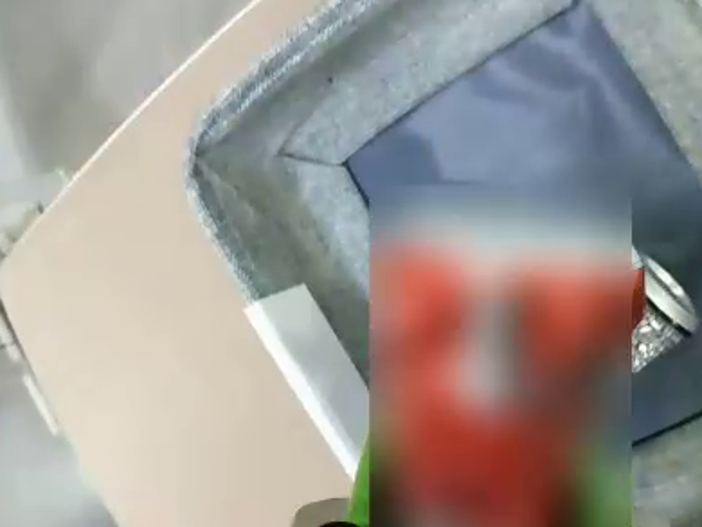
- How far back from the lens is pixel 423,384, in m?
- Approx. 0.114 m.
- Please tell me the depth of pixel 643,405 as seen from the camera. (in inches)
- Approx. 11.6 in.
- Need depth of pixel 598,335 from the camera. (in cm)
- Approx. 10.8 cm.
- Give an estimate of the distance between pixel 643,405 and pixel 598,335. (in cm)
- Approx. 21.9 cm.
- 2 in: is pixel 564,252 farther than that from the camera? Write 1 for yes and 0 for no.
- 1
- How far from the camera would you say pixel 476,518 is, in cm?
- Approx. 11.0 cm.
